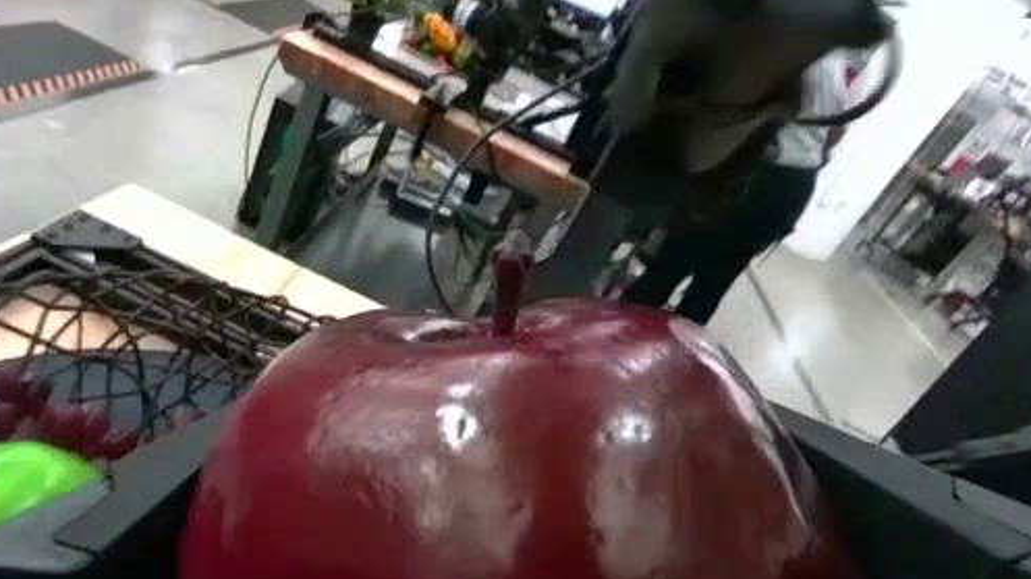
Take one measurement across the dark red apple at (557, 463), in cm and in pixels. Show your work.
True size ≈ 6.5 cm
Edges: (206, 463), (805, 463)
Size in the image = 805 - 206 = 599 px
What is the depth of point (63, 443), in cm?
34.9
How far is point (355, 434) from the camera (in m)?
0.064
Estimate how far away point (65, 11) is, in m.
3.228
